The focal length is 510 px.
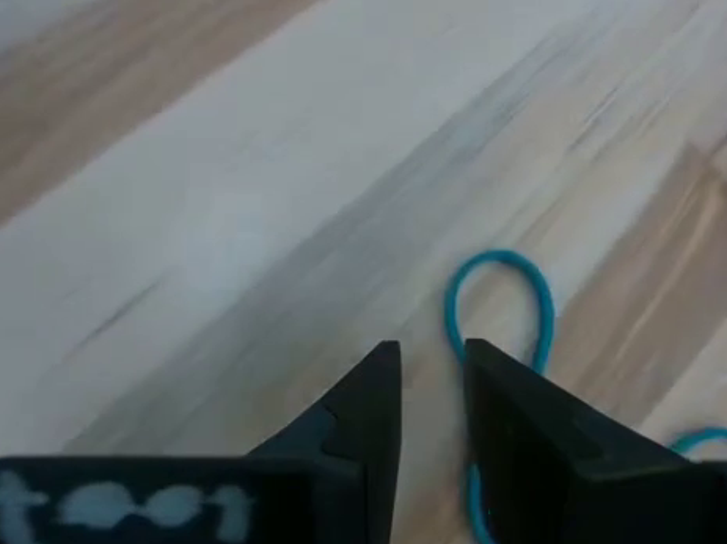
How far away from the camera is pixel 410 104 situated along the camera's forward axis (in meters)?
0.125

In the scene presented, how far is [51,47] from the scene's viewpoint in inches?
4.53

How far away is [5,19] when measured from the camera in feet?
0.376

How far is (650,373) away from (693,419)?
16 millimetres

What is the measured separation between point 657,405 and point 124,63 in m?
0.150

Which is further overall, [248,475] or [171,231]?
[171,231]

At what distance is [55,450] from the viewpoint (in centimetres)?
10.3

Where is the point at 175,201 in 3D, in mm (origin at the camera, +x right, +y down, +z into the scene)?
(-41, -15, 114)

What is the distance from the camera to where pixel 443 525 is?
0.363 ft

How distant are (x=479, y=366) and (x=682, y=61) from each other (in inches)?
4.50

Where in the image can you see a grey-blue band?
(503, 308)

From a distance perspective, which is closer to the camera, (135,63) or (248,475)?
(248,475)

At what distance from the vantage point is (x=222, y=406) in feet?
0.356

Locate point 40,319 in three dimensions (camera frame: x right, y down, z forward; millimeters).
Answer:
(-66, 10, 106)

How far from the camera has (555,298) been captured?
0.401 feet

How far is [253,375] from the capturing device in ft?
0.362

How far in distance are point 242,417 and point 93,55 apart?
3.42 inches
